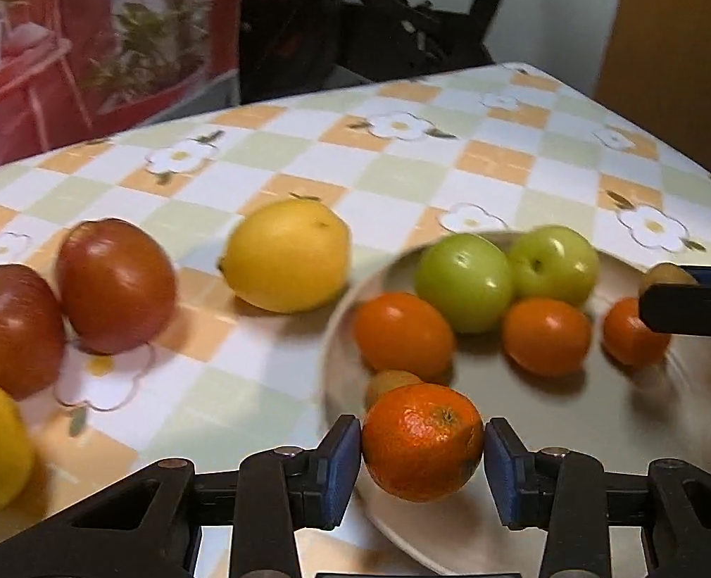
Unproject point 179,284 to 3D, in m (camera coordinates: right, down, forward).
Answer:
(-0.100, -0.003, 0.289)

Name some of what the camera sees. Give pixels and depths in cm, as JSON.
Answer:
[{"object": "checked tablecloth", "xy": [500, 166], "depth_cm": 38.8}, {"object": "mandarin", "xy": [422, 441], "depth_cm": 14.2}, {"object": "yellow lemon", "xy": [286, 265], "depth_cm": 23.9}, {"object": "plate", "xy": [698, 433], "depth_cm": 20.2}]

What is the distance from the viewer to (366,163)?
15.14 inches

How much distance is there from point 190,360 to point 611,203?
0.308 m

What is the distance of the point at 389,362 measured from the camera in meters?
0.222

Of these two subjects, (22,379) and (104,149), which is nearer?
(22,379)

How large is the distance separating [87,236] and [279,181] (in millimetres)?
164

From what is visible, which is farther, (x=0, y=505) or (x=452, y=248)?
(x=452, y=248)

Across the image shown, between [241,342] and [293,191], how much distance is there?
13.6cm

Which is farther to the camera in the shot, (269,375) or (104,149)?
(104,149)

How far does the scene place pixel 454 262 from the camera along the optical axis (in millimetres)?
235

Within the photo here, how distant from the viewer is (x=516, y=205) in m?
0.348

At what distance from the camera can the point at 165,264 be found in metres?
0.242

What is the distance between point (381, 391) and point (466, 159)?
9.71 inches

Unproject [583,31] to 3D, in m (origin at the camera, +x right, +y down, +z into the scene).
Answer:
(0.594, -0.704, 1.200)

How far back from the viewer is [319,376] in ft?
0.689

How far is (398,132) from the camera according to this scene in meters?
0.424

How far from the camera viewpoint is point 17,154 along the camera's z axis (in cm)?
78.5
